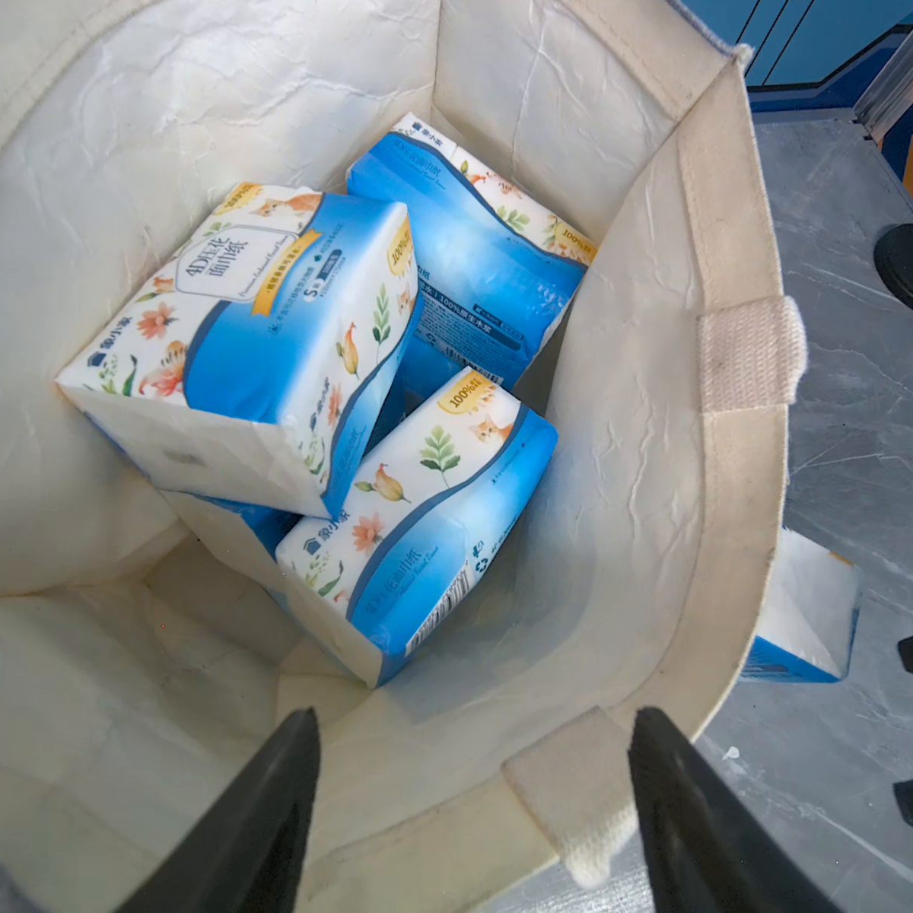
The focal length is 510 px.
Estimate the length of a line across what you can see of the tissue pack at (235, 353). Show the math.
Real span ≈ 13.9 cm
Endpoints: (179, 491), (303, 188)
Span in pixels = √((303 - 179)² + (491 - 188)²) = 327 px
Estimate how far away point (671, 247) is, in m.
0.212
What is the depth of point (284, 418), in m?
0.171
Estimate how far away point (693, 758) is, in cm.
7.9
